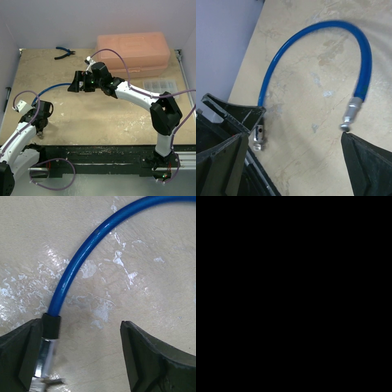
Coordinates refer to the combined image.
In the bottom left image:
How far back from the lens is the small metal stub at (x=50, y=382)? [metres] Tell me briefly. The estimated depth of the small metal stub at (x=50, y=382) from the camera is 0.189 metres.
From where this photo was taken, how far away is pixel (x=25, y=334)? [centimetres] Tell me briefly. The estimated depth of pixel (x=25, y=334) from the camera is 10.9 centimetres.
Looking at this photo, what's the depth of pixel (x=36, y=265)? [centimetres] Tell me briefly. Relative to the camera, pixel (x=36, y=265) sits at a depth of 18.0 centimetres.
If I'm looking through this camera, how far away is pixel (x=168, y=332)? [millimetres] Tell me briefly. The camera is separated from pixel (x=168, y=332) by 212 millimetres.
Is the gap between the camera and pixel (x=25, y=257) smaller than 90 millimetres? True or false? False.
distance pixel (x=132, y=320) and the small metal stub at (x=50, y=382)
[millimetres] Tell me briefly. Between pixel (x=132, y=320) and the small metal stub at (x=50, y=382), the distance is 114 millimetres.
